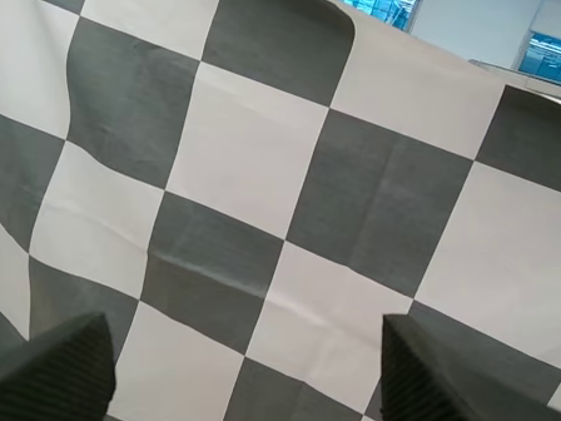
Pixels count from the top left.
is point (422, 147) behind point (117, 237) depth-wise
no
Depth to point (264, 54), please. Write numbers in words.
fifty centimetres
What's the distance between point (203, 355) and point (555, 67)? Write numbers in words.
five hundred fifty centimetres
Tell which is farther away: point (203, 355) or point (204, 46).
point (203, 355)
Hey, which is nearer the camera, point (113, 295) or point (555, 67)?
point (113, 295)
need distance point (422, 147) to point (117, 237)
Write numbers in words.
thirty-eight centimetres
